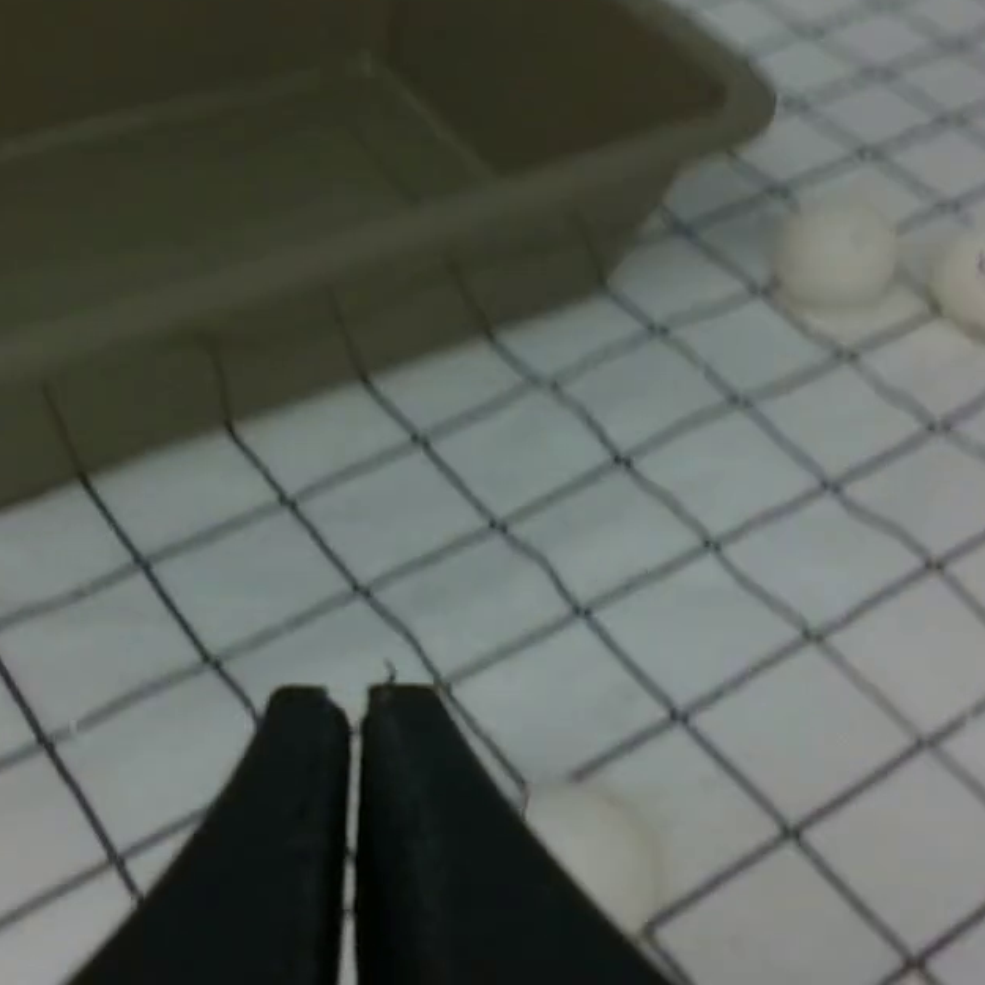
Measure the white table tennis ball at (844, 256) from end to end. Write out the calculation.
Real size ~ 4.1 cm
Endpoints: (773, 256), (895, 256)
Apparent size = 895 - 773 = 122 px
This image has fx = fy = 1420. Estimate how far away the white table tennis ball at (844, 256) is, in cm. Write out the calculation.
Depth = focal length * real size / apparent size = 1420 * 4.1 / 122 = 47.7 cm
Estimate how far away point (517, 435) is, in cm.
44.4
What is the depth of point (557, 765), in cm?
36.3
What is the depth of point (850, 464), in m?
0.44
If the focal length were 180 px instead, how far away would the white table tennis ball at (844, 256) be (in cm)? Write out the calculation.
Depth = focal length * real size / apparent size = 180 * 4.1 / 122 = 6.0 cm
